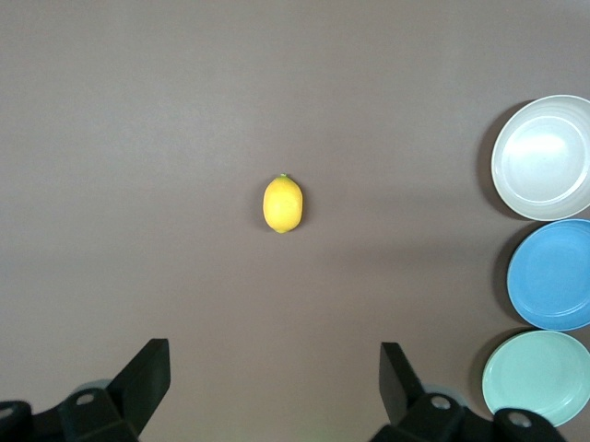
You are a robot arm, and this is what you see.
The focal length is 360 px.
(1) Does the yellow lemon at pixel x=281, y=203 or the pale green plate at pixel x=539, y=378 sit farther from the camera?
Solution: I'd go with the pale green plate.
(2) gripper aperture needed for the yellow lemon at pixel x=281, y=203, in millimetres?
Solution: It's about 64 millimetres across.
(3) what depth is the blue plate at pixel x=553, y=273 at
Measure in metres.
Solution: It's about 0.616 metres away.
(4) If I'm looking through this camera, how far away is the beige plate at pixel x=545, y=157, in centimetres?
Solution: The beige plate at pixel x=545, y=157 sits about 57.8 centimetres away.
